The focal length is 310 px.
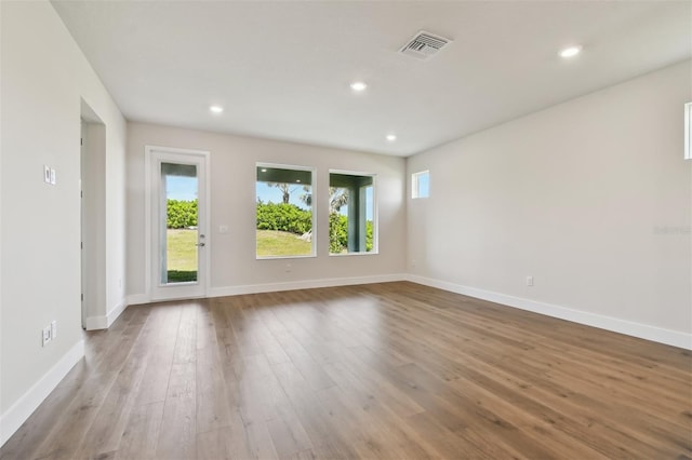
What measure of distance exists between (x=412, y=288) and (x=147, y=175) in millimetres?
4891

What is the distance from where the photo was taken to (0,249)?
1.63m

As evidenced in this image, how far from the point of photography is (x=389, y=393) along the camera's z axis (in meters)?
2.12

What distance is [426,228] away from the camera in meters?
6.28

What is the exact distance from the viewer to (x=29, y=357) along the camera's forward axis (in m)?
1.89

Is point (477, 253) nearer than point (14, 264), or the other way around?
point (14, 264)

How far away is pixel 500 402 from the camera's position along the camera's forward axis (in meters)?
2.01

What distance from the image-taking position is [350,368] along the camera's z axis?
2.50 meters

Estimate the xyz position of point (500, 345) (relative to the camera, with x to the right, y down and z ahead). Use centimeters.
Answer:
(152, 114, 302)

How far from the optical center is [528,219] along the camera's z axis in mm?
4336

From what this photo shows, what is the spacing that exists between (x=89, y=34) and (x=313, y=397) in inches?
133

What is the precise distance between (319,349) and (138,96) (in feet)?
12.0

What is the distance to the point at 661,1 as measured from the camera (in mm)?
2162

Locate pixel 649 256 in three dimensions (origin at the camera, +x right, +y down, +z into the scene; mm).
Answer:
(3166, 277, 3186)

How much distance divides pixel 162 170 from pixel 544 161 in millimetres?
5673

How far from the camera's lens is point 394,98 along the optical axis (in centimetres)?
375

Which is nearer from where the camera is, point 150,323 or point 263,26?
point 263,26

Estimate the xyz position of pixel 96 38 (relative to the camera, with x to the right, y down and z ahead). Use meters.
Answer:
(-2.10, -1.61, 2.57)

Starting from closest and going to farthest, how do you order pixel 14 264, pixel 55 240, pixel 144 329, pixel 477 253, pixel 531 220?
pixel 14 264 < pixel 55 240 < pixel 144 329 < pixel 531 220 < pixel 477 253

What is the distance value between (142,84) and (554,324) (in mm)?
5522

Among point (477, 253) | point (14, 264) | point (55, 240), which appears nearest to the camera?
point (14, 264)

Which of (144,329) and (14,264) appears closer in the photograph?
(14,264)

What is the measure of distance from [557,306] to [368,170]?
4.09 metres
